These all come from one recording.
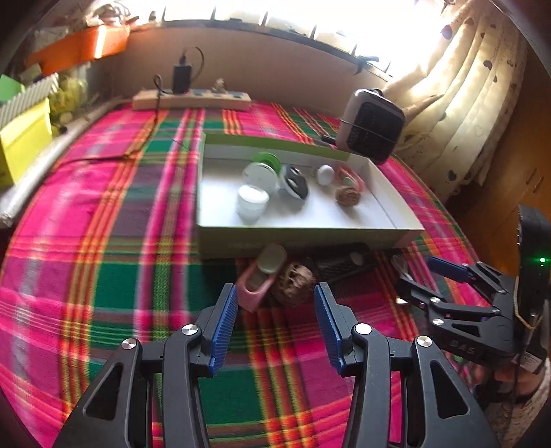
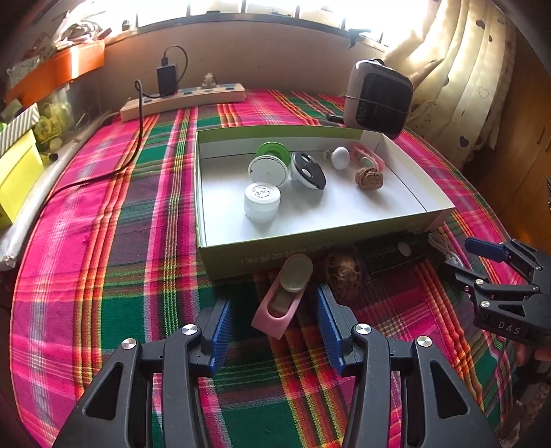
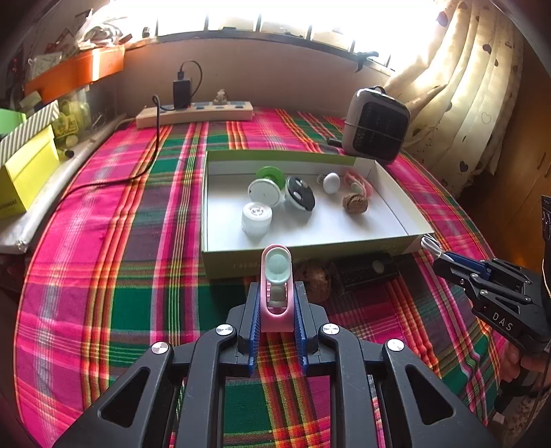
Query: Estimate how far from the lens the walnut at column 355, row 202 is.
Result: About 219mm.
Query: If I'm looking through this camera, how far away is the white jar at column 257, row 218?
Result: About 180mm.
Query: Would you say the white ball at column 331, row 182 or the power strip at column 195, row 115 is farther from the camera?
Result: The power strip.
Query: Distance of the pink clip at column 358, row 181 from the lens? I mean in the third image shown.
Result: About 265mm.
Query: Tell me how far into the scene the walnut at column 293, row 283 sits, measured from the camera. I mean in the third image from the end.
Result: About 133mm.
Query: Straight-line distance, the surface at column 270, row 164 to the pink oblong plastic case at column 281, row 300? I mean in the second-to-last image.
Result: About 108mm.
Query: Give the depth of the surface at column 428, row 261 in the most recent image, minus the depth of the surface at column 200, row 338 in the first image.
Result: 137mm.
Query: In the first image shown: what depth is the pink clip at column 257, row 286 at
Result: About 131mm.
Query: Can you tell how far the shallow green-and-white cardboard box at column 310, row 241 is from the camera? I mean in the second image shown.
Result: About 120mm.
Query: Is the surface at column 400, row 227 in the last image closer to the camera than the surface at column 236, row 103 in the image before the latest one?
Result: Yes.
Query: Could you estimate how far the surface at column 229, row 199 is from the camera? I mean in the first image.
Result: About 196mm.
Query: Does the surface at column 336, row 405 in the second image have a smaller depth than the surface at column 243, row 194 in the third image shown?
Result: Yes.
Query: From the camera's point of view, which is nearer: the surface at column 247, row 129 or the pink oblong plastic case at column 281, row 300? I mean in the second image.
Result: The pink oblong plastic case at column 281, row 300.
